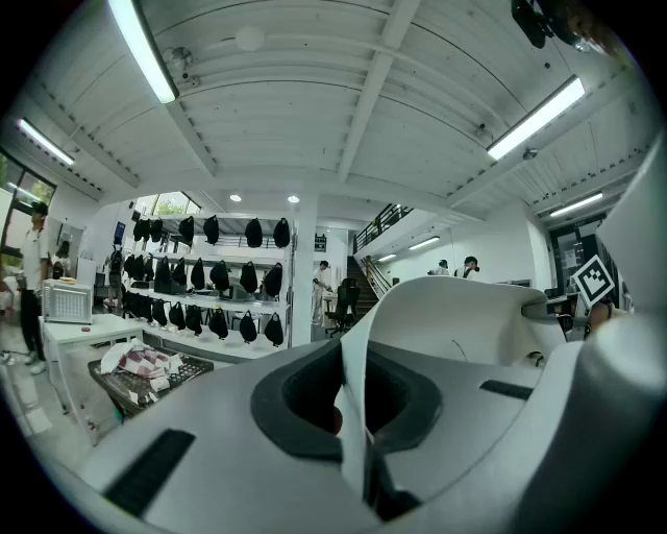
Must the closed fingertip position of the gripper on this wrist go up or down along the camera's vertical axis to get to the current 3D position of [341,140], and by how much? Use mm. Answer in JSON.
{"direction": "up", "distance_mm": 1478}

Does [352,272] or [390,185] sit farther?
[352,272]

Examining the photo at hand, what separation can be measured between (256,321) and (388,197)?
2882 millimetres

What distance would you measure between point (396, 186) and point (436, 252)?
2846 mm

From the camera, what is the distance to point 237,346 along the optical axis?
1.212m

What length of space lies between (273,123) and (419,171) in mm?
1953

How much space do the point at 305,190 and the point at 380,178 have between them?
113.1cm

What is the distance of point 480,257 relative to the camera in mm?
2733

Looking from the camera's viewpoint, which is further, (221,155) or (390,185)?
(390,185)

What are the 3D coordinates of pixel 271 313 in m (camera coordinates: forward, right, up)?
(1.231, -0.535, -0.408)

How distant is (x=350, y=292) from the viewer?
279.8 centimetres

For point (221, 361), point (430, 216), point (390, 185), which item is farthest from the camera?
point (430, 216)

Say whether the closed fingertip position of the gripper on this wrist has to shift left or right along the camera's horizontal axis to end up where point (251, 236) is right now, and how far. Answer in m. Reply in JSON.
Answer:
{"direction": "left", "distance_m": 0.730}

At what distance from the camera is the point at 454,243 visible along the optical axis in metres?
3.458

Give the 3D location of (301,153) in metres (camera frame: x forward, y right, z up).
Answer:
(1.736, -0.430, 1.408)

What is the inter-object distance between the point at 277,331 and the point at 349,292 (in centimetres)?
178.8

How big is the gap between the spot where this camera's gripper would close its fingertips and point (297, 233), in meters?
1.918

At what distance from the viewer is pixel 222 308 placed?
3.777ft

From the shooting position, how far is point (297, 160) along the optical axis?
1.839 metres

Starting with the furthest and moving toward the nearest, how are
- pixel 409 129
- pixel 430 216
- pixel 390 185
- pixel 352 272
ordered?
pixel 352 272 → pixel 430 216 → pixel 390 185 → pixel 409 129

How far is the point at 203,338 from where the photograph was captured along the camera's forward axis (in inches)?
47.70

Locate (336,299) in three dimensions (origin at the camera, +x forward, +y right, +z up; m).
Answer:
(2.969, 0.009, -0.676)

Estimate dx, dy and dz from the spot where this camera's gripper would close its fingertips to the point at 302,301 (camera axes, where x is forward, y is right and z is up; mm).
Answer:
(1621, -379, -369)

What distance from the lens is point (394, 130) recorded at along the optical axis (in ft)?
4.337

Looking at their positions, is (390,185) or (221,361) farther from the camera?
(390,185)

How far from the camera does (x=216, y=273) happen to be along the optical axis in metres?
1.117

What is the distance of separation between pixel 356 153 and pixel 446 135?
3.514ft
